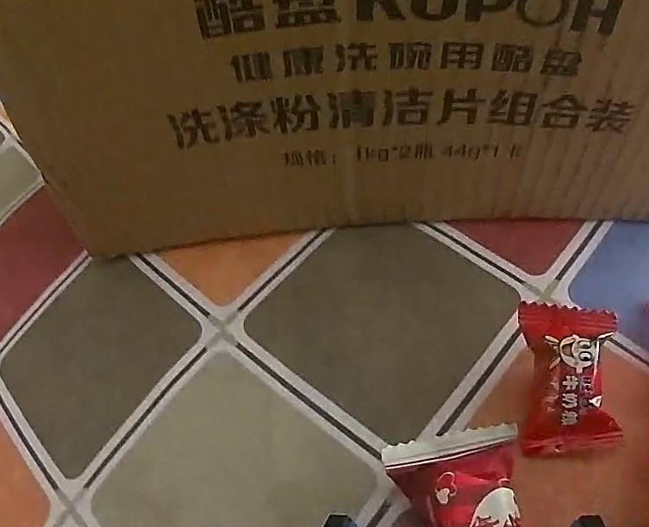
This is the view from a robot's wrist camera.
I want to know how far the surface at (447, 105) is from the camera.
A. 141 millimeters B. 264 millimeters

A

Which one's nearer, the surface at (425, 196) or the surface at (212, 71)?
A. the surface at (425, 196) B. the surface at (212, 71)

B

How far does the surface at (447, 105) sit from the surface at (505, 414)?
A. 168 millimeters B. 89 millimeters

B

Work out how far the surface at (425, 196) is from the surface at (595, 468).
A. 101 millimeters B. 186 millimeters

A

